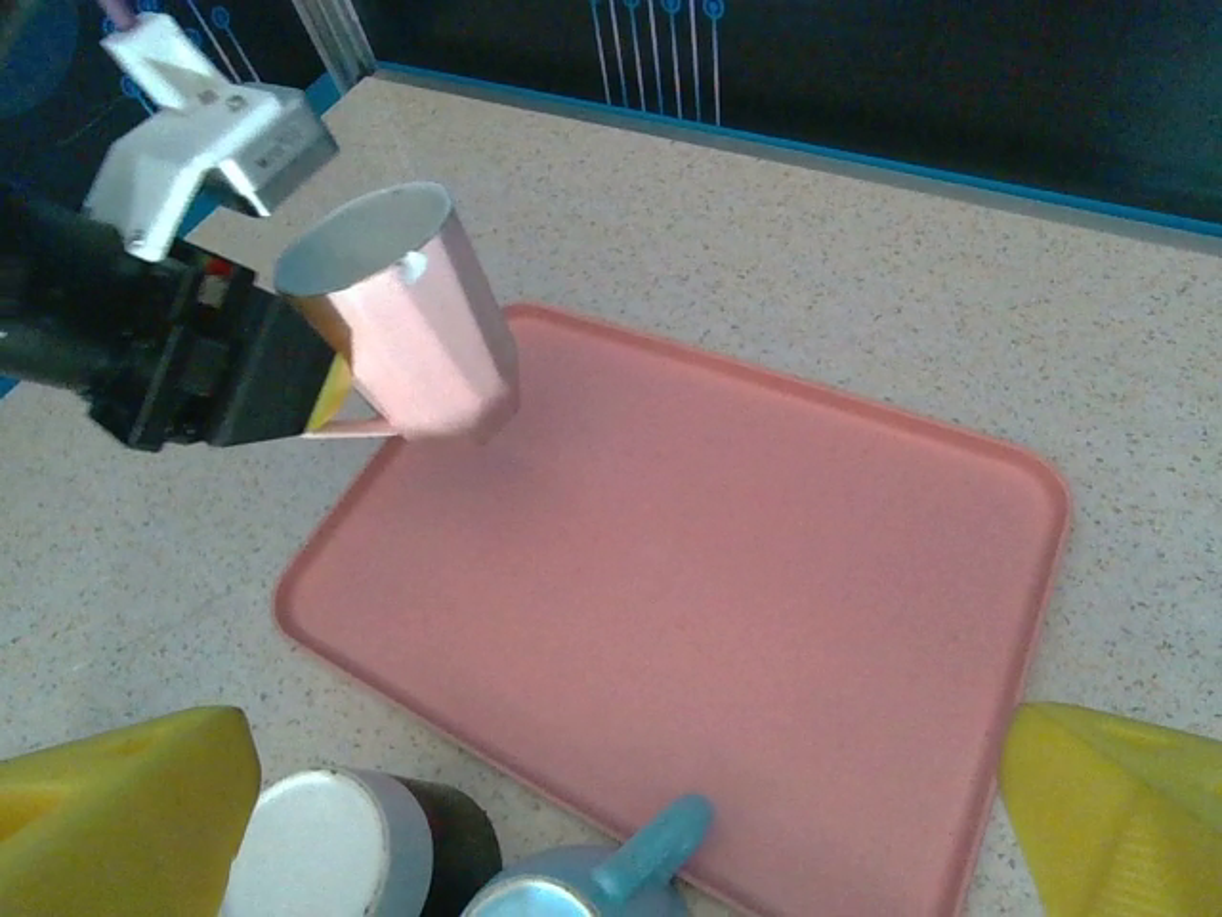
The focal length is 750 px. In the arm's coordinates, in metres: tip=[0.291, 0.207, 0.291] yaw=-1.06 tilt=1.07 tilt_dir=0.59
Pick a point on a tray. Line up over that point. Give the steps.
Tray: at (739, 583)
Spot straight below the gripper: (724, 911)
Error right in the image ≈ 0.021 m
Error up in the image ≈ 0.150 m
Image right, in the arm's axes = (cos(yaw), sin(yaw)) = (cos(-1.06), sin(-1.06)) = (0.489, -0.872)
Image up, in the arm's axes = (-sin(yaw), cos(yaw)) = (0.872, 0.489)
Move = error right × image right + error up × image up = 0.021 × (0.489, -0.872) + 0.150 × (0.872, 0.489) = (0.141, 0.055) m
Goal = tip + move = (0.291, 0.207) + (0.141, 0.055) = (0.432, 0.262) m
Distance to move = √(0.141² + 0.055²) = 0.151 m
Lined up to begin with (within 0.02 m)? 0.151 ≥ 0.02, so no
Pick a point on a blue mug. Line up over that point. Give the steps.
Blue mug: at (566, 879)
Spot straight below the gripper: (724, 911)
Error right in the image ≈ -0.046 m
Error up in the image ≈ 0.003 m
Image right, in the arm's axes = (cos(yaw), sin(yaw)) = (cos(-1.06), sin(-1.06)) = (0.489, -0.872)
Image up, in the arm's axes = (-sin(yaw), cos(yaw)) = (0.872, 0.489)
Move = error right × image right + error up × image up = -0.046 × (0.489, -0.872) + 0.003 × (0.872, 0.489) = (-0.020, 0.042) m
Goal = tip + move = (0.291, 0.207) + (-0.020, 0.042) = (0.271, 0.249) m
Distance to move = √((-0.020)² + 0.042²) = 0.047 m
Lined up to begin with (within 0.02 m)? 0.047 ≥ 0.02, so no
